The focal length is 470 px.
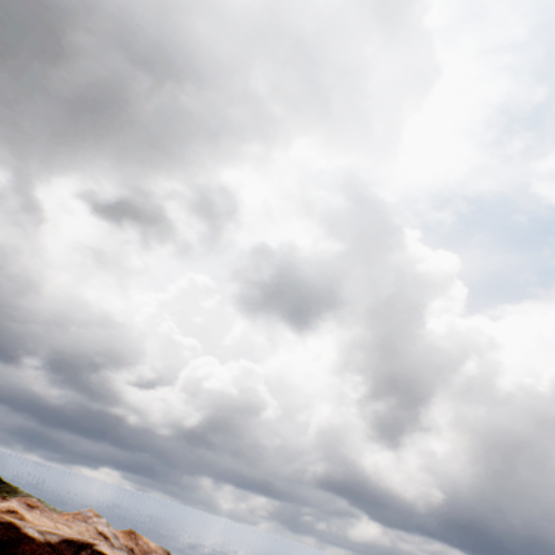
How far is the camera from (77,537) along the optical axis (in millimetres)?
29880

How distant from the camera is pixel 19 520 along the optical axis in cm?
3069

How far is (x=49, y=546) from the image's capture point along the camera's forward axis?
95.0 feet

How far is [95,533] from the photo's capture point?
37933 millimetres

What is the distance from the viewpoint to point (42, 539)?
29.1 metres

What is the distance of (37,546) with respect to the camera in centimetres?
2871
